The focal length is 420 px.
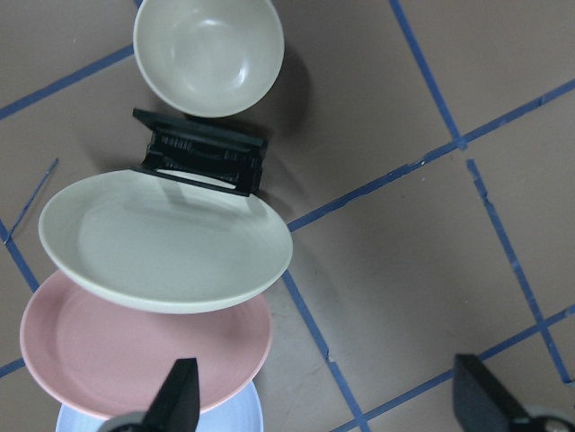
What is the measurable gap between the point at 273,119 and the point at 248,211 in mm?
106

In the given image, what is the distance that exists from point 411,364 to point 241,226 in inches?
10.37

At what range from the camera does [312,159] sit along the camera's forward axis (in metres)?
0.45

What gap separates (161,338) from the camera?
0.37 m

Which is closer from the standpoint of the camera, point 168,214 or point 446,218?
point 168,214

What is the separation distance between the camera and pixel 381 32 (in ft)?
1.45

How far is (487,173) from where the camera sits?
1.527 feet

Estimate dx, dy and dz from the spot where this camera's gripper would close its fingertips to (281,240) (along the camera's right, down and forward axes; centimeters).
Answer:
(-2.1, -3.6, 20.9)

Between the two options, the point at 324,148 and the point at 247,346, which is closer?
the point at 247,346

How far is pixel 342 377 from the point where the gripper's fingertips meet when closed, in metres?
0.34

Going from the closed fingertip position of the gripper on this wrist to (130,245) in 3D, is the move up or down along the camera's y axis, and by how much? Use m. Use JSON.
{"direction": "up", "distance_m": 0.034}

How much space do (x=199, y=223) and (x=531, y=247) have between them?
376mm

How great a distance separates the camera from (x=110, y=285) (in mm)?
293

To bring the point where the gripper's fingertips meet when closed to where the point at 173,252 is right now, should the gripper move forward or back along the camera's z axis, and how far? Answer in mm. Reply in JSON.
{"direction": "forward", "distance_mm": 186}

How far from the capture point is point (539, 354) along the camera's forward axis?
0.49m

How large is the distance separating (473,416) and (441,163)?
1.208ft

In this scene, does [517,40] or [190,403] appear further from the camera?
[517,40]

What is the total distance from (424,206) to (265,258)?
210 millimetres

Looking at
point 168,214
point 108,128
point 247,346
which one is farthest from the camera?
point 108,128

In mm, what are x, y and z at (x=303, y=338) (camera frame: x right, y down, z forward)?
(13, 139, 468)

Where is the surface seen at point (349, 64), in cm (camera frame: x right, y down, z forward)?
(6.2, -16.0, 44.2)

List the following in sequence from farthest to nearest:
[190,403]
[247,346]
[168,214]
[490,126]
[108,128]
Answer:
[490,126], [108,128], [168,214], [247,346], [190,403]

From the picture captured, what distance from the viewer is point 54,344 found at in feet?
1.10

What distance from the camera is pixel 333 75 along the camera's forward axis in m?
0.44

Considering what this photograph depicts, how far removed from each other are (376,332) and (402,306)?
4.2 cm

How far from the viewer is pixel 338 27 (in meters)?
0.44

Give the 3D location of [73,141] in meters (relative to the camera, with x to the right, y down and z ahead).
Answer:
(-0.225, -0.076, 0.427)
